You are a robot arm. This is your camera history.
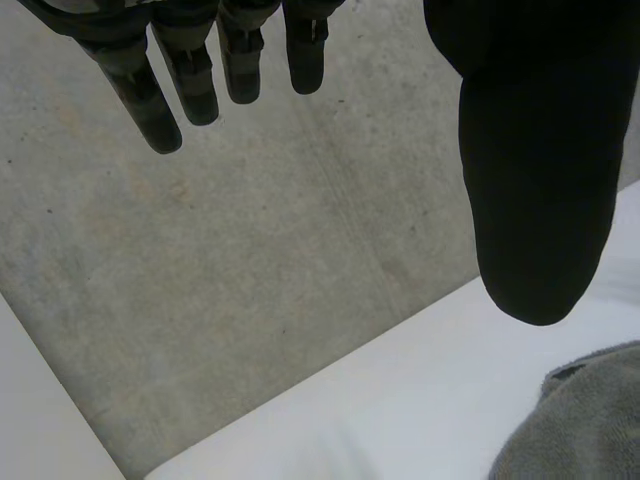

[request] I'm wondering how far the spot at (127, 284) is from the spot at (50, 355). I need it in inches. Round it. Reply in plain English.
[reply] Straight-line distance, the spot at (50, 355) to the spot at (127, 284): 7 inches.
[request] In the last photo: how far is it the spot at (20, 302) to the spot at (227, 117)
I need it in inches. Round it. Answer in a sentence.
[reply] Taking depth into account, the spot at (20, 302) and the spot at (227, 117) are 18 inches apart.
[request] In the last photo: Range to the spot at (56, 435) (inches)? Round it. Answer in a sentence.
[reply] Looking through the camera, the spot at (56, 435) is about 22 inches away.
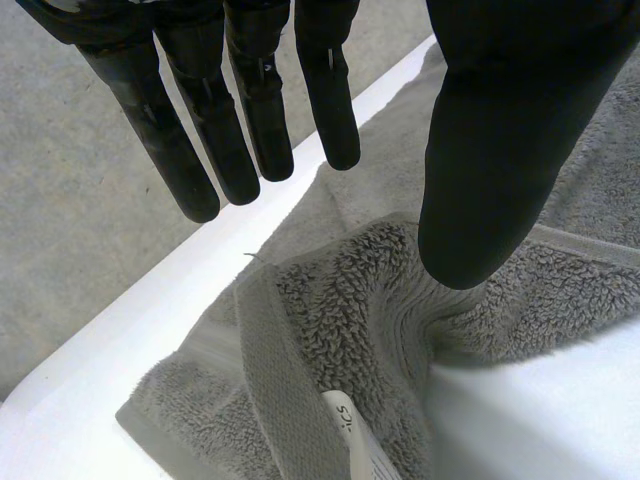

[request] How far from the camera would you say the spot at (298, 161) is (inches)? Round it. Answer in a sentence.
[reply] In this image, the depth of the spot at (298, 161) is roughly 25 inches.
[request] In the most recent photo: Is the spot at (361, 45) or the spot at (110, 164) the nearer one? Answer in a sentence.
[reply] From the camera's viewpoint, the closer of the spot at (361, 45) and the spot at (110, 164) is the spot at (110, 164).
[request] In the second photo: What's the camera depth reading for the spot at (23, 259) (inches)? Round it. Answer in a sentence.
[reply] The range from the camera to the spot at (23, 259) is 22 inches.
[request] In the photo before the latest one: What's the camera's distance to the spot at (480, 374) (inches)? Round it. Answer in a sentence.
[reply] The camera sees the spot at (480, 374) at a depth of 21 inches.
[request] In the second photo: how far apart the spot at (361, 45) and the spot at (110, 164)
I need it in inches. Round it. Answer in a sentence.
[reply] The spot at (361, 45) and the spot at (110, 164) are 20 inches apart.
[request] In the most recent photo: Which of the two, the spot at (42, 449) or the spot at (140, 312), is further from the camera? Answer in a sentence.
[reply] When the spot at (42, 449) and the spot at (140, 312) are compared by camera distance, the farther is the spot at (140, 312).
